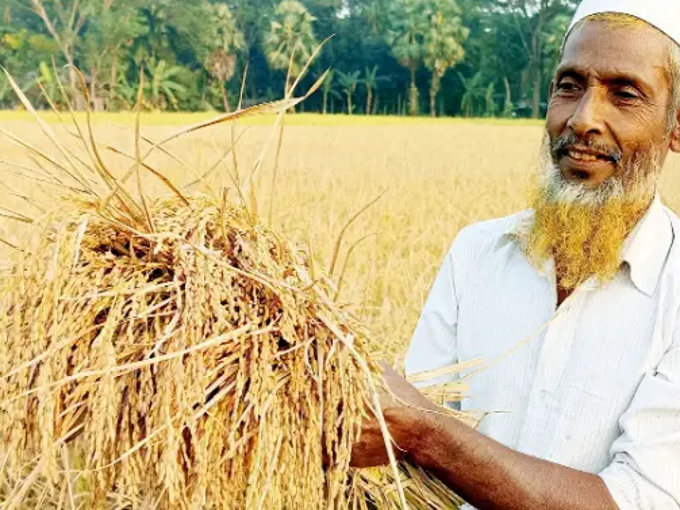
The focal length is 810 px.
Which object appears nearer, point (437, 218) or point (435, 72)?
point (437, 218)

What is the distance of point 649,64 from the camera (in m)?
1.50

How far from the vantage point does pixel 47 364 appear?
3.30 feet

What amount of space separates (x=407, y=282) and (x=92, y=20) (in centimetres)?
4396

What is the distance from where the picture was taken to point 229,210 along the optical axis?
3.96ft

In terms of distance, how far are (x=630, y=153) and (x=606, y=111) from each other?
11 cm

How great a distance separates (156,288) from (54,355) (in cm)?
14

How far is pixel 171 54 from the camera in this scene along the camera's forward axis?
4682 centimetres

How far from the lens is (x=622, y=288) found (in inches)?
58.6

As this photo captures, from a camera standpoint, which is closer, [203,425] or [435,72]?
[203,425]

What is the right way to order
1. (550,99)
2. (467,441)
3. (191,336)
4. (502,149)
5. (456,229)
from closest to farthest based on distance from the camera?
(191,336) < (467,441) < (550,99) < (456,229) < (502,149)

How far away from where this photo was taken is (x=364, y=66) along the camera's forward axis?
52246 mm

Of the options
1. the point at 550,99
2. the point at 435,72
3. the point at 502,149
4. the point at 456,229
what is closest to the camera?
the point at 550,99

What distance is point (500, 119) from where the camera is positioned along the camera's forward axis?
141ft

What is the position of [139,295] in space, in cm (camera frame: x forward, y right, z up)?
(105, -25, -5)

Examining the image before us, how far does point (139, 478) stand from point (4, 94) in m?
40.1

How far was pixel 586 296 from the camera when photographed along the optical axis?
1513 mm

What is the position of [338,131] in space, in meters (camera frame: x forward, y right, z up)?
(21.67, -0.03, 3.28)

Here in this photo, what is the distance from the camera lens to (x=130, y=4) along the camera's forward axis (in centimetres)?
4407

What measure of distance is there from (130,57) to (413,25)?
54.4 feet

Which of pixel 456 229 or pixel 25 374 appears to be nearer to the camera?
pixel 25 374

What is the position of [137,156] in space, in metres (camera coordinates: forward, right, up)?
(1.09, -0.27, 0.13)

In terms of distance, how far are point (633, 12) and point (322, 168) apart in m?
8.86
